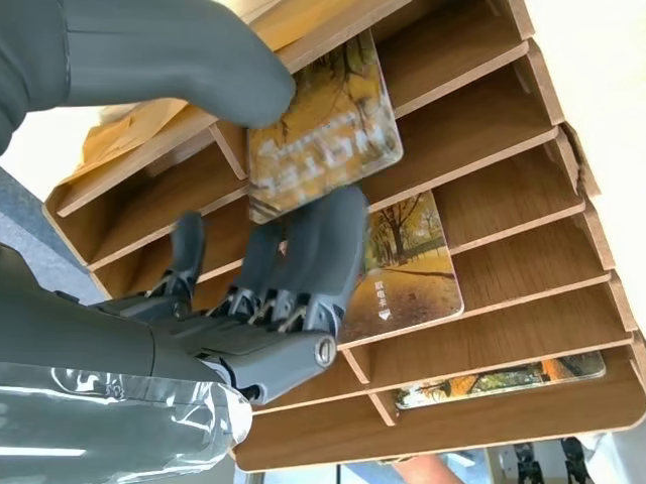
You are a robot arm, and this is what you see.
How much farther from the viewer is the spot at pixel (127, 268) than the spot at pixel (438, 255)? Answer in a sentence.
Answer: From the camera, the spot at pixel (127, 268) is more distant than the spot at pixel (438, 255) by 6 cm.
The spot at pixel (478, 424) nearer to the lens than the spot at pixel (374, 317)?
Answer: no
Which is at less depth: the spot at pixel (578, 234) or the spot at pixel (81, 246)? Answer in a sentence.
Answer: Weighing the spot at pixel (578, 234) against the spot at pixel (81, 246) for camera distance, the nearer is the spot at pixel (578, 234).
